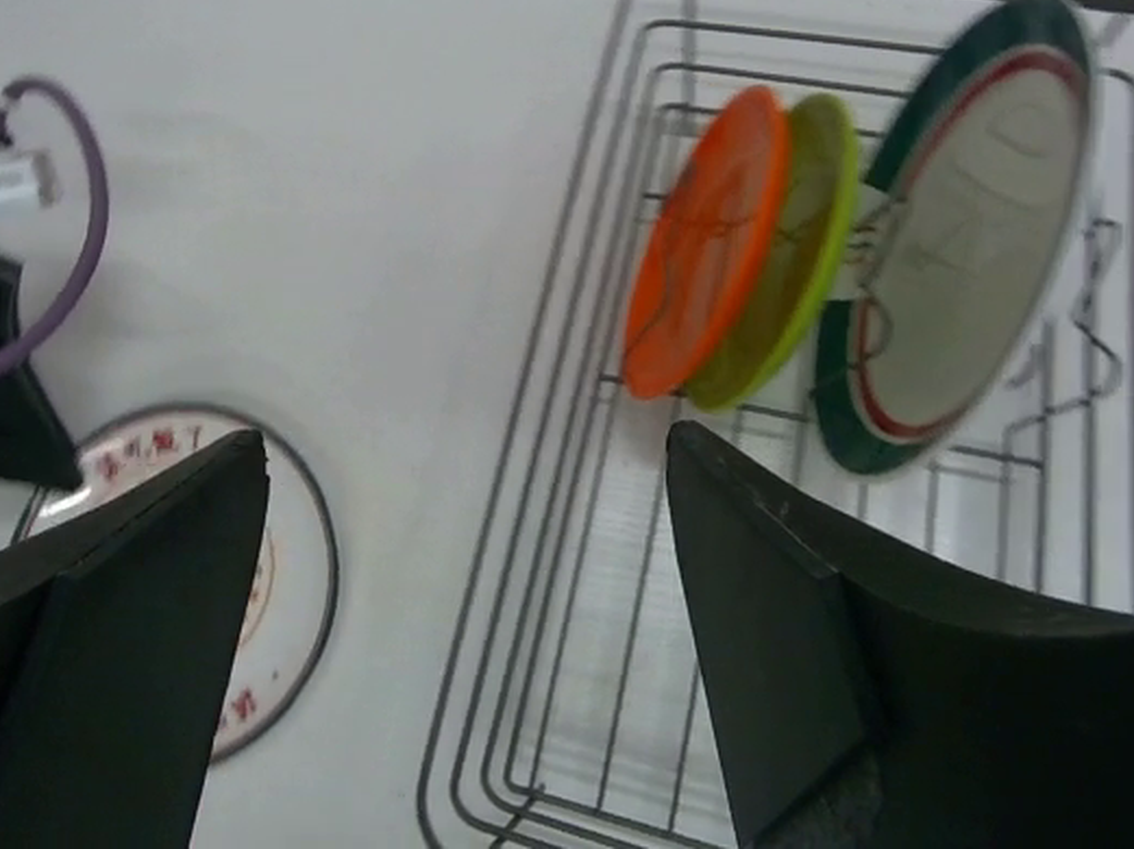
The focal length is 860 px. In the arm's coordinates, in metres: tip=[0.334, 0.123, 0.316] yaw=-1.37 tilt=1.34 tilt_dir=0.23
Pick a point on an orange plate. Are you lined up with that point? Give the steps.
Orange plate: at (712, 234)
Spot straight below the gripper: (572, 645)
Gap right in the image ~ 0.075 m
Gap up in the image ~ 0.152 m
Image right, in the arm's axes = (cos(yaw), sin(yaw)) = (cos(-1.37), sin(-1.37)) = (0.199, -0.980)
Image up, in the arm's axes = (-sin(yaw), cos(yaw)) = (0.980, 0.199)
Move = gap right * image right + gap up * image up = 0.075 * (0.199, -0.980) + 0.152 * (0.980, 0.199) = (0.164, -0.043) m
Goal = tip + move = (0.334, 0.123) + (0.164, -0.043) = (0.498, 0.080) m
Distance to move = sqrt(0.164**2 + (-0.043)**2) = 0.170 m
Lined up (within 0.02 m)? 0.170 >= 0.02, so no
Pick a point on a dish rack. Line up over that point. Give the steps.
Dish rack: at (571, 739)
Spot straight below the gripper: (572, 645)
Gap right in the image ~ -0.002 m
Gap up in the image ~ -0.040 m
Image right, in the arm's axes = (cos(yaw), sin(yaw)) = (cos(-1.37), sin(-1.37)) = (0.199, -0.980)
Image up, in the arm's axes = (-sin(yaw), cos(yaw)) = (0.980, 0.199)
Move = gap right * image right + gap up * image up = -0.002 * (0.199, -0.980) + (-0.040) * (0.980, 0.199) = (-0.040, -0.006) m
Goal = tip + move = (0.334, 0.123) + (-0.040, -0.006) = (0.294, 0.117) m
Distance to move = sqrt((-0.040)**2 + (-0.006)**2) = 0.040 m
Lined up already (within 0.02 m)? 0.040 >= 0.02, so no
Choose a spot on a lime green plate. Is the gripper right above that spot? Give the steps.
Lime green plate: at (819, 205)
Spot straight below the gripper: (572, 645)
Gap right in the image ~ 0.110 m
Gap up in the image ~ 0.138 m
Image right, in the arm's axes = (cos(yaw), sin(yaw)) = (cos(-1.37), sin(-1.37)) = (0.199, -0.980)
Image up, in the arm's axes = (-sin(yaw), cos(yaw)) = (0.980, 0.199)
Move = gap right * image right + gap up * image up = 0.110 * (0.199, -0.980) + 0.138 * (0.980, 0.199) = (0.157, -0.080) m
Goal = tip + move = (0.334, 0.123) + (0.157, -0.080) = (0.491, 0.043) m
Distance to move = sqrt(0.157**2 + (-0.080)**2) = 0.176 m
Lined up (within 0.02 m)? 0.176 >= 0.02, so no
